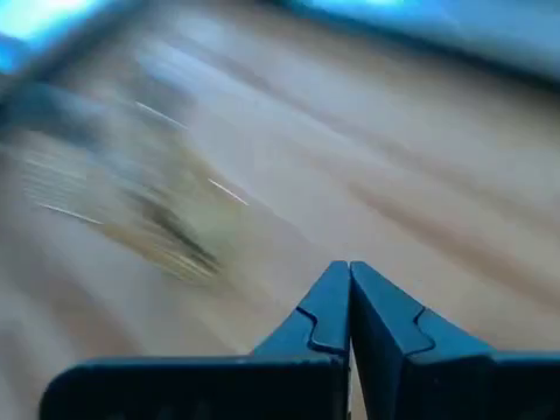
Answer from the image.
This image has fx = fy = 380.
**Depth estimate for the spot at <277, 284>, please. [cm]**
Roughly 27 cm from the viewpoint.

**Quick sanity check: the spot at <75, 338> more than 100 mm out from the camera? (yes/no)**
Yes.

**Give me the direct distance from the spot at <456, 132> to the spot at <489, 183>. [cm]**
It comes to 5 cm.

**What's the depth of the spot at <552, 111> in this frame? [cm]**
The depth is 26 cm.

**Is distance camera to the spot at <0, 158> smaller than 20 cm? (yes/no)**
No.

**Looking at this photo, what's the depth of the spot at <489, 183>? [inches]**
Somewhere near 10 in.

